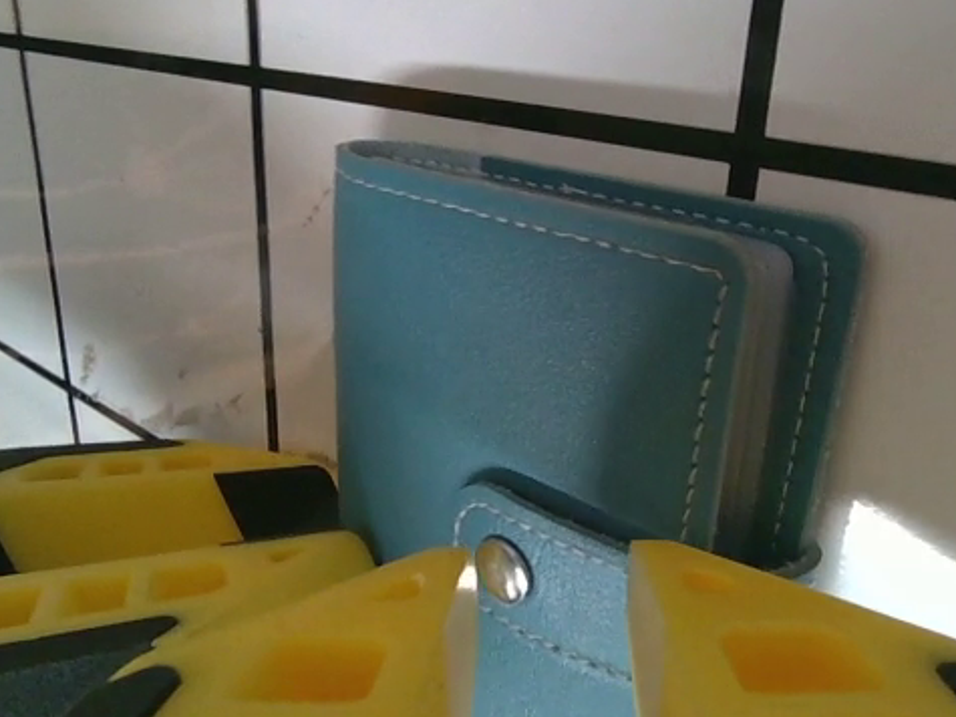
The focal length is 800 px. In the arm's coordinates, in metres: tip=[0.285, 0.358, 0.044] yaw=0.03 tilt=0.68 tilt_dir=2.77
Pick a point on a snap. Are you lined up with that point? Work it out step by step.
Snap: at (506, 568)
Going straight down, the gripper lands at: (586, 556)
Gap right in the image ≈ -0.013 m
Gap up in the image ≈ -0.007 m
Image right, in the arm's axes = (cos(yaw), sin(yaw)) = (cos(0.03), sin(0.03)) = (1.000, 0.030)
Image up, in the arm's axes = (-sin(yaw), cos(yaw)) = (-0.030, 1.000)
Move = gap right × image right + gap up × image up = -0.013 × (1.000, 0.030) + (-0.007) × (-0.030, 1.000) = (-0.013, -0.007) m
New position = tip + move = (0.285, 0.358) + (-0.013, -0.007) = (0.272, 0.351) m
Length of the move = √((-0.013)² + (-0.007)²) = 0.015 m
Lined up (within 0.02 m)? 0.015 < 0.02, so yes
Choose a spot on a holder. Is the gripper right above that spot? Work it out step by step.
Holder: at (536, 345)
Going straight down, the gripper lands at: (586, 556)
Gap right in the image ≈ -0.008 m
Gap up in the image ≈ 0.025 m
Image right, in the arm's axes = (cos(yaw), sin(yaw)) = (cos(0.03), sin(0.03)) = (1.000, 0.030)
Image up, in the arm's axes = (-sin(yaw), cos(yaw)) = (-0.030, 1.000)
Move = gap right × image right + gap up × image up = -0.008 × (1.000, 0.030) + 0.025 × (-0.030, 1.000) = (-0.009, 0.025) m
New position = tip + move = (0.285, 0.358) + (-0.009, 0.025) = (0.276, 0.383) m
Length of the move = √((-0.009)² + 0.025²) = 0.027 m
Lined up (within 0.02 m)? 0.027 ≥ 0.02, so no
